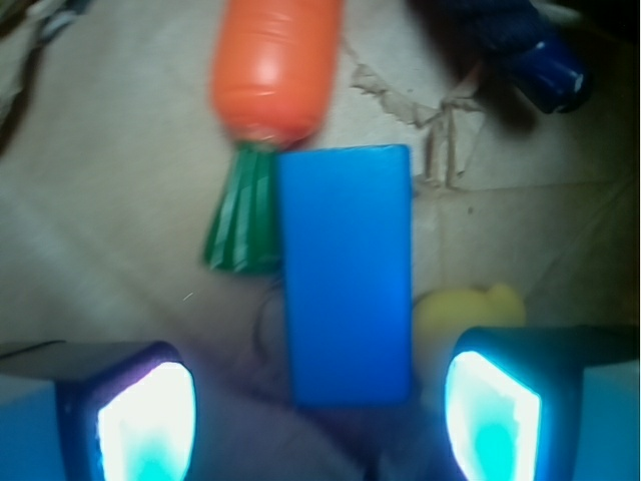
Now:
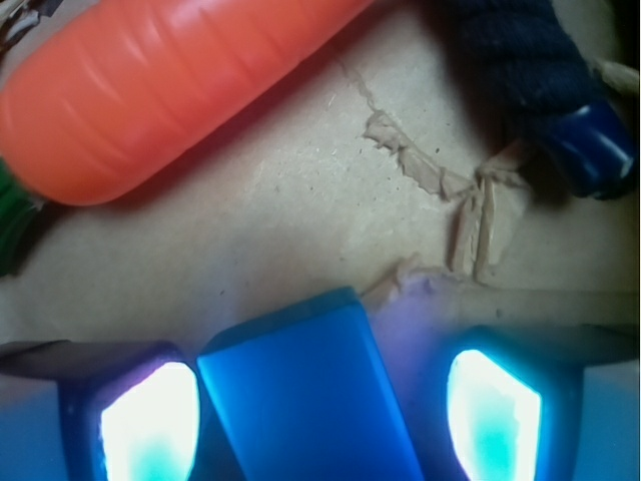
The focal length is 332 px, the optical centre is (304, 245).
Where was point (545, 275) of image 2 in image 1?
[503, 176]
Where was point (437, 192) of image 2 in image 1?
[412, 123]
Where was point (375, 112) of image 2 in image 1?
[358, 66]
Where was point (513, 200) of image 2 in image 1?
[471, 121]
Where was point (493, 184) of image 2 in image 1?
[454, 110]
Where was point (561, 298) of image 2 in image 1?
[518, 193]
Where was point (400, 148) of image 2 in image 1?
[381, 92]
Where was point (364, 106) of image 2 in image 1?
[349, 62]
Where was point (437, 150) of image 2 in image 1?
[409, 90]
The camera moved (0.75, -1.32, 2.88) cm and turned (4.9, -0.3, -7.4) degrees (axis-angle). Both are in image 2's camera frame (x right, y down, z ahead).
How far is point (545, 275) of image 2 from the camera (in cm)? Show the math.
In image 1: (503, 176)
Lens distortion: too large to triangulate
Estimated depth ≈ 8.6 cm
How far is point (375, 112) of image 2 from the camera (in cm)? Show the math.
In image 1: (358, 66)
Lens distortion: small
Without the rotation = (358, 66) rotated by (-4.9, 0.3, 7.4) degrees = (378, 109)
Shift in x = 378 - 375 = 3 px, too small to triangulate
Estimated depth ≈ 8.3 cm
